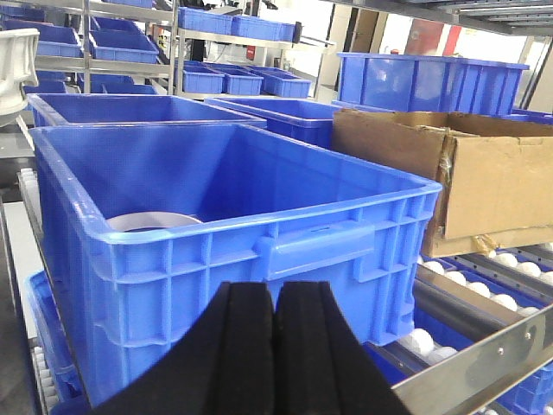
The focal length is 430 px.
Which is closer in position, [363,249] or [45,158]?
[363,249]

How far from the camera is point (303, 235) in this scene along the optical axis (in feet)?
1.039

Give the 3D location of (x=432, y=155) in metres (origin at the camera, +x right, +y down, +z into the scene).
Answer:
(0.243, -0.049, 0.631)

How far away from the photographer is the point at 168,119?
3.720 ft

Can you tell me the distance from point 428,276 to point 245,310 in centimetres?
51.9

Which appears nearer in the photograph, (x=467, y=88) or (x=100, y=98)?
(x=100, y=98)

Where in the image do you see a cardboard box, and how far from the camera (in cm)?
(483, 174), 64.2 cm

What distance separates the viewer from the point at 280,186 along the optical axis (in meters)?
0.636

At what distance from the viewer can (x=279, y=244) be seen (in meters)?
0.301

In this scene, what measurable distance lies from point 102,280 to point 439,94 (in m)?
1.110

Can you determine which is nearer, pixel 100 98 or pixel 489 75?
pixel 100 98

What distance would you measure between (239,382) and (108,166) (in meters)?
0.602

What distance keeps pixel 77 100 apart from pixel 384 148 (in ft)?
2.348

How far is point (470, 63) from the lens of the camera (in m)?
1.135

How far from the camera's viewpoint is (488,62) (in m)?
1.165

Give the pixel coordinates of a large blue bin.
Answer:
(345, 201)

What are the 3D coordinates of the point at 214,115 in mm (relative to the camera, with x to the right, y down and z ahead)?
(-113, -159, 928)

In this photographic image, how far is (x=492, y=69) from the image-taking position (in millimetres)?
1206

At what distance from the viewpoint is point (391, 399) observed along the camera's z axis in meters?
0.077
